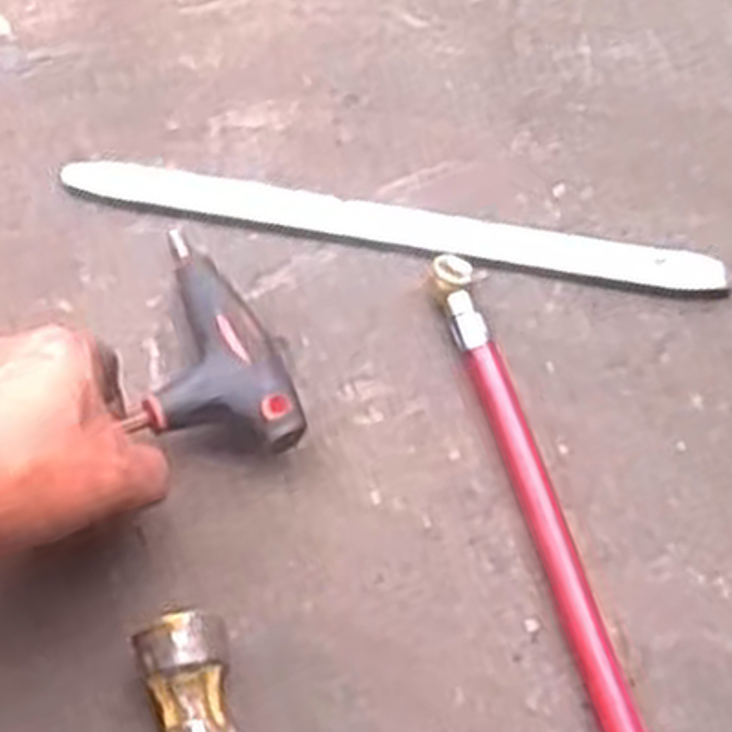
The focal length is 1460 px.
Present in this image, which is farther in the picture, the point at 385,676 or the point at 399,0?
the point at 399,0

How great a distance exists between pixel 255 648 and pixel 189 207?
0.190 meters

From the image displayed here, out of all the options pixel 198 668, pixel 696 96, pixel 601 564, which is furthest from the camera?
pixel 696 96

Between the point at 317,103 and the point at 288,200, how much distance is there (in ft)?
0.174

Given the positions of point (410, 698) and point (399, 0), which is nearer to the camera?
point (410, 698)

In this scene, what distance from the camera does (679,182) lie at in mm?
648

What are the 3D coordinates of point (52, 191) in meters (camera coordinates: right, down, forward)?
(-0.136, -0.076, 0.631)

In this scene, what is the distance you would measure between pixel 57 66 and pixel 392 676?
30.8 cm

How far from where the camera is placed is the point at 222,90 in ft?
2.151

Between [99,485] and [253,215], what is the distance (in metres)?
0.170

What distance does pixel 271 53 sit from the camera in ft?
2.184

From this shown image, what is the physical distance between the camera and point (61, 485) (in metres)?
0.491

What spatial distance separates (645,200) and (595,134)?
0.038 m

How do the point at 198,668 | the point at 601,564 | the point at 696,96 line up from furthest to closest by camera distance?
the point at 696,96, the point at 601,564, the point at 198,668

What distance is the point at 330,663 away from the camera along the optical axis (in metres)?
0.562

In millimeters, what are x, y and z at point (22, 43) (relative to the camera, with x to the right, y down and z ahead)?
(-157, -147, 661)

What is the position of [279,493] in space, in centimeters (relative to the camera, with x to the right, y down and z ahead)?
(-3.4, 4.9, 58.5)

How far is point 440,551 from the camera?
0.581 m

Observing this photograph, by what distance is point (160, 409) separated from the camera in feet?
1.853

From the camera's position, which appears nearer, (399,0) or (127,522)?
(127,522)

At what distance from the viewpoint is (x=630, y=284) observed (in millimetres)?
631

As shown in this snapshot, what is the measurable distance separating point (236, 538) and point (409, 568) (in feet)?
0.221

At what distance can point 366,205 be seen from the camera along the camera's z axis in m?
0.635
